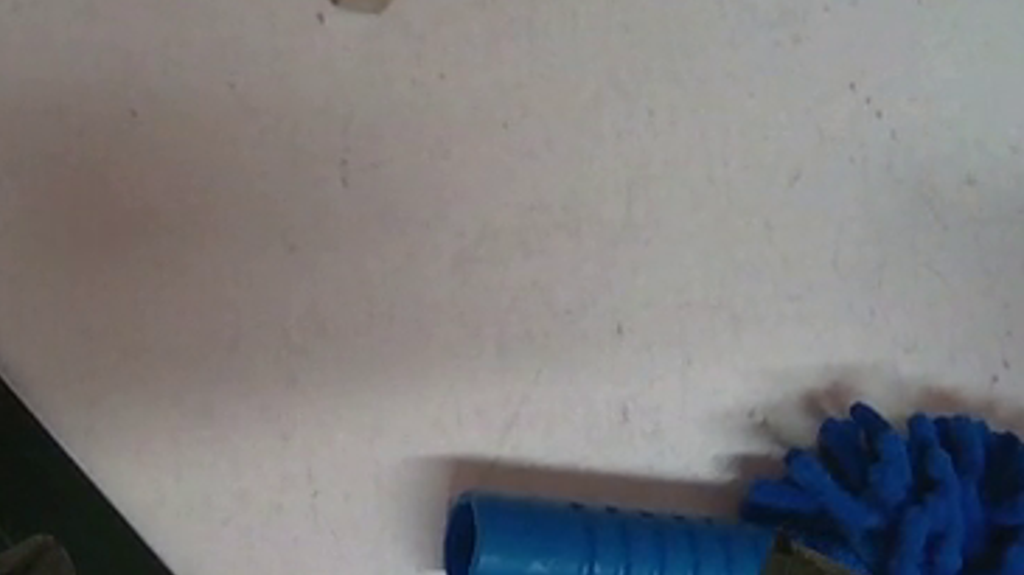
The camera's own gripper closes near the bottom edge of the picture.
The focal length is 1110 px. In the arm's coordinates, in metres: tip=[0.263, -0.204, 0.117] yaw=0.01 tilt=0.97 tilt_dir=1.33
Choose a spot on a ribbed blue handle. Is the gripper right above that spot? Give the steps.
Ribbed blue handle: at (514, 548)
Going straight down, the gripper lands at: (253, 535)
Offset right in the picture ≈ 0.054 m
Offset up in the picture ≈ -0.003 m
Picture right, in the arm's axes = (cos(yaw), sin(yaw)) = (cos(0.01), sin(0.01)) = (1.000, 0.010)
Picture up, in the arm's axes = (-sin(yaw), cos(yaw)) = (-0.010, 1.000)
Move = offset right × picture right + offset up × picture up = 0.054 × (1.000, 0.010) + (-0.003) × (-0.010, 1.000) = (0.054, -0.002) m
New position = tip + move = (0.263, -0.204) + (0.054, -0.002) = (0.317, -0.206) m
Length of the move = √(0.054² + (-0.002)²) = 0.054 m
Lined up (within 0.02 m)? 0.054 ≥ 0.02, so no
